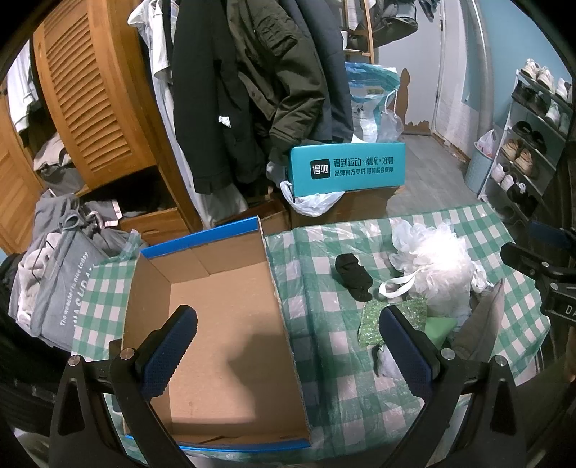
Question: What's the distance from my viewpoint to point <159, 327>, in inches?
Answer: 12.6 inches

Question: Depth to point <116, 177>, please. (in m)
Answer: 0.617 meters

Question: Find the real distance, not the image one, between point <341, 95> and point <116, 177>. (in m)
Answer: 0.803 meters

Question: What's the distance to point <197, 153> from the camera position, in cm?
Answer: 53.5 centimeters

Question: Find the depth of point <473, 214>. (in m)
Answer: 0.421 meters

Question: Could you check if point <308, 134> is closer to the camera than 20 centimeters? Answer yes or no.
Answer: no

